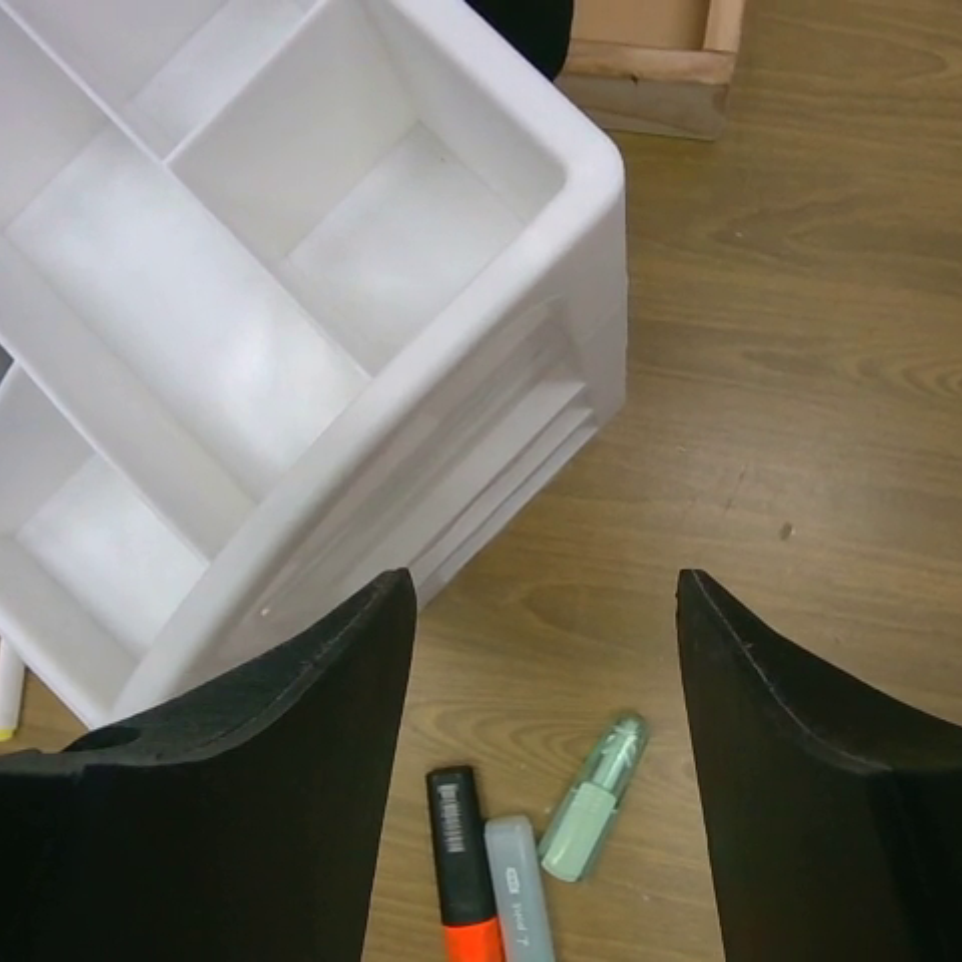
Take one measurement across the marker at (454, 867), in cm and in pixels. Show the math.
True size ≈ 2.6 cm
Opposite edges: (436, 870), (487, 862)
Size in the image = √((487 - 436)² + (870 - 862)²) = 52 px
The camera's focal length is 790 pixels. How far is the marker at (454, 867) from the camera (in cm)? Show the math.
Depth = focal length × true size / size in the image = 790 × 2.6 / 52 = 39.5 cm
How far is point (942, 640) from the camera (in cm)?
38.8
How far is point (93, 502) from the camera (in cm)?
20.5
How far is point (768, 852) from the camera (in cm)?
8.0
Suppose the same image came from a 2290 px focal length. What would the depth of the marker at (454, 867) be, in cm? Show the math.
Depth = focal length × true size / size in the image = 2290 × 2.6 / 52 = 114.5 cm
